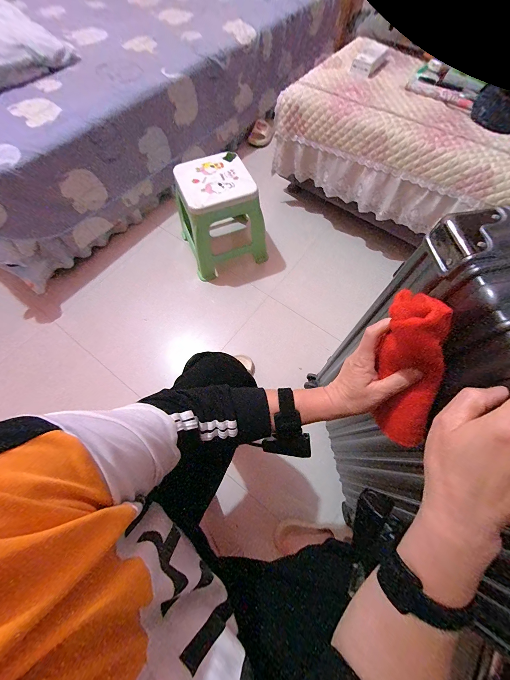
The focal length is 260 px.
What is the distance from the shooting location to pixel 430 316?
0.26m

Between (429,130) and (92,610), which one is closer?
(92,610)

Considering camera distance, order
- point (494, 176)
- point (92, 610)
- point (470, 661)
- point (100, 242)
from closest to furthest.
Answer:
point (92, 610) → point (470, 661) → point (494, 176) → point (100, 242)

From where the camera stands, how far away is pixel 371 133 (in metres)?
0.82

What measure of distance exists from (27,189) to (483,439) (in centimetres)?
117.9

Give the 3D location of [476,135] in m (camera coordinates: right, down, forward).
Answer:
(0.665, -0.614, 0.772)

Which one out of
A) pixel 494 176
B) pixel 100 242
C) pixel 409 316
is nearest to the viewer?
pixel 409 316

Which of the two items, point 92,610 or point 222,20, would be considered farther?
point 222,20

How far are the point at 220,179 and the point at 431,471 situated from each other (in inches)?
37.38

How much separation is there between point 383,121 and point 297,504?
118.2 cm

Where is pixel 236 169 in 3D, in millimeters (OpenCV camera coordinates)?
(-62, -573, 866)

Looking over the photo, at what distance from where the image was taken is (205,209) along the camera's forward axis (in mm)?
813

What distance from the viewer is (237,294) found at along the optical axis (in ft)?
3.37

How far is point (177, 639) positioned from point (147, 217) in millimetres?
1336

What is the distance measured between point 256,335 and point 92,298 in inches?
26.14

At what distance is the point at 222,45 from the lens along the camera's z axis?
1.03 m

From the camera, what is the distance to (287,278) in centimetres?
105.9

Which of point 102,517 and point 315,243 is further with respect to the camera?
point 315,243

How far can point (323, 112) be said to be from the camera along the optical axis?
2.841ft

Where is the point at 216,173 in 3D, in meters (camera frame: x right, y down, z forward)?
(-0.130, -0.560, 0.866)

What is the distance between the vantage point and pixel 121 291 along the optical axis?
1031mm

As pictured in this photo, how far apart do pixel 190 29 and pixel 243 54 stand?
22.2 centimetres

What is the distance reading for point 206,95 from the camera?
1.06 metres
